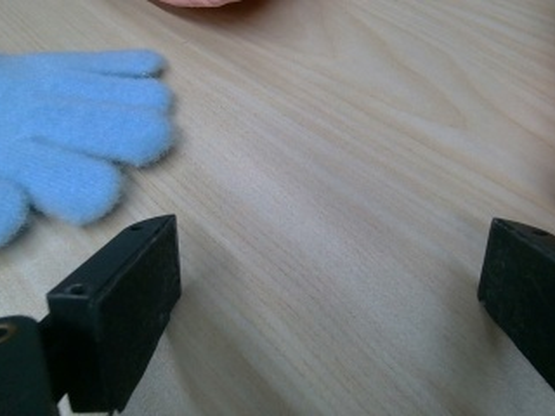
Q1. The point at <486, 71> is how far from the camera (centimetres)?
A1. The camera is 14.1 cm from the point at <486, 71>.

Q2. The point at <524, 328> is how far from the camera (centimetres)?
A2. The camera is 7.2 cm from the point at <524, 328>.

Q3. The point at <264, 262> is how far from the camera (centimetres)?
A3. The camera is 10.6 cm from the point at <264, 262>.

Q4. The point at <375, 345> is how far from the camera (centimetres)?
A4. The camera is 9.4 cm from the point at <375, 345>.

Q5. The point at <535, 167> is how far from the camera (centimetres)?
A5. The camera is 11.9 cm from the point at <535, 167>.

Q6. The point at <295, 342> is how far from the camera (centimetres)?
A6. The camera is 9.6 cm from the point at <295, 342>.

